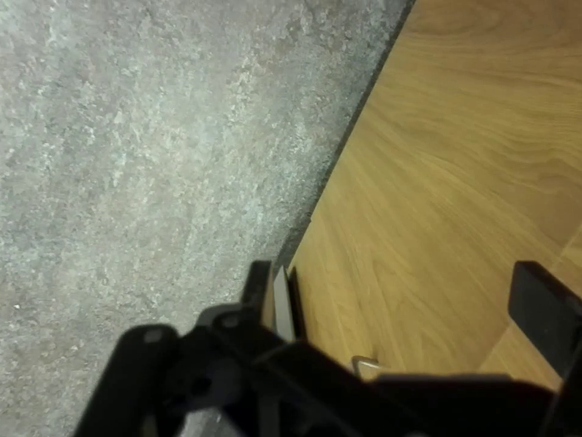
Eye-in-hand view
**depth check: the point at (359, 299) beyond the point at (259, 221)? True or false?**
False

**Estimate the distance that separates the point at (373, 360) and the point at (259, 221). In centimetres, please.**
55.9

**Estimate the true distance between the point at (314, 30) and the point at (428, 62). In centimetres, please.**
30.8

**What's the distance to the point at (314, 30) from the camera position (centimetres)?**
81.3

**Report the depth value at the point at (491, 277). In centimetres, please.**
32.2

